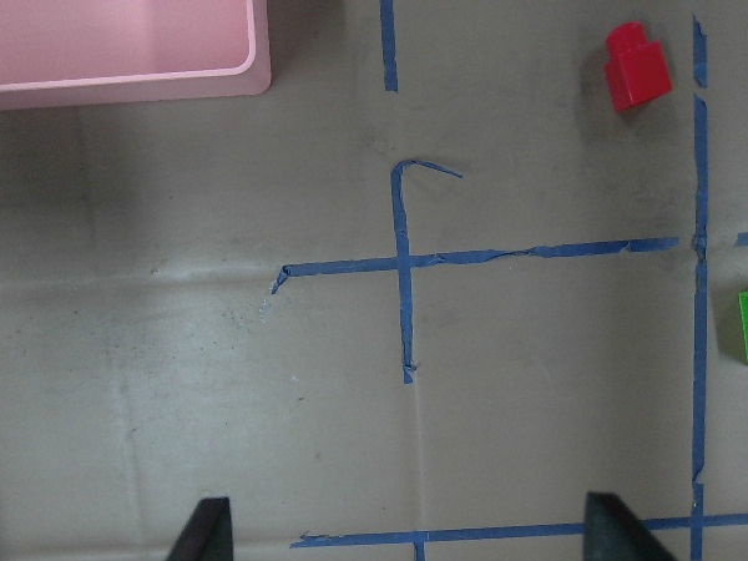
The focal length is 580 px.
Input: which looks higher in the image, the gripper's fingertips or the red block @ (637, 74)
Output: the red block @ (637, 74)
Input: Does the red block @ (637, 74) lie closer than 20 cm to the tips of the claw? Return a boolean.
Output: false
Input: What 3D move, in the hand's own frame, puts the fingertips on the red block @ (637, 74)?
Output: right by 18.6 cm; up by 19.0 cm; forward by 27.9 cm
